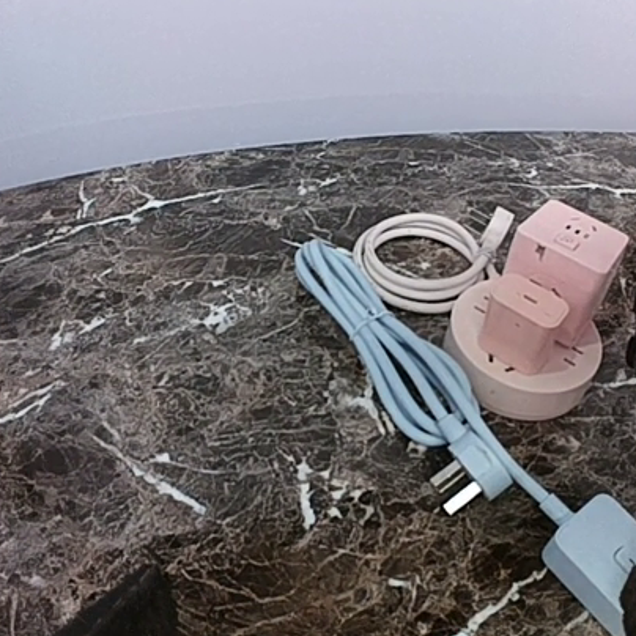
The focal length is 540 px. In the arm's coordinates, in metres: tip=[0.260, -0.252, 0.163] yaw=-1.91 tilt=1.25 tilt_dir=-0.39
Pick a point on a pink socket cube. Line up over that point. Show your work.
Pink socket cube: pixel (567, 251)
Where the gripper would land: below the picture
Error right in the picture ~ 0.103 m
Error up in the picture ~ 0.210 m
Picture right, in the arm's axes = (cos(yaw), sin(yaw)) = (cos(-1.91), sin(-1.91)) = (-0.333, -0.943)
Picture up, in the arm's axes = (-sin(yaw), cos(yaw)) = (0.943, -0.333)
Move = error right * picture right + error up * picture up = 0.103 * (-0.333, -0.943) + 0.210 * (0.943, -0.333) = (0.164, -0.167) m
New position = tip + move = (0.260, -0.252) + (0.164, -0.167) = (0.424, -0.419) m
Length of the move = sqrt(0.164**2 + (-0.167)**2) = 0.234 m
Already lined up (within 0.02 m)? 0.234 >= 0.02, so no
